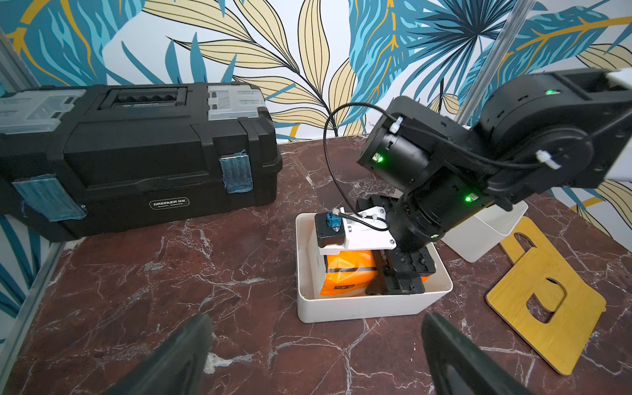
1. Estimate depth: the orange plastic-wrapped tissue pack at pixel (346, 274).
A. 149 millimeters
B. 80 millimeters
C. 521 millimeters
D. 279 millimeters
D.
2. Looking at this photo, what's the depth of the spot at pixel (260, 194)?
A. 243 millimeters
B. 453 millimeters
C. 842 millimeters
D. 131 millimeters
B.
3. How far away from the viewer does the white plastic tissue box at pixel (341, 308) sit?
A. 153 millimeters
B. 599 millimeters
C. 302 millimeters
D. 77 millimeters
C.
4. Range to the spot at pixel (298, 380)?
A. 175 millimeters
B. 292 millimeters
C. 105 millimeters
B.
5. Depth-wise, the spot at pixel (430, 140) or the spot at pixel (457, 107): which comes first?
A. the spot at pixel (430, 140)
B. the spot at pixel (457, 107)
A.
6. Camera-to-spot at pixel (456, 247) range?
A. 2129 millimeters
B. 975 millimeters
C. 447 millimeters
C.
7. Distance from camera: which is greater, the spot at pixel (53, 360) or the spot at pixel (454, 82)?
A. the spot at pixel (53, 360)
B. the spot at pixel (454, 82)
B.
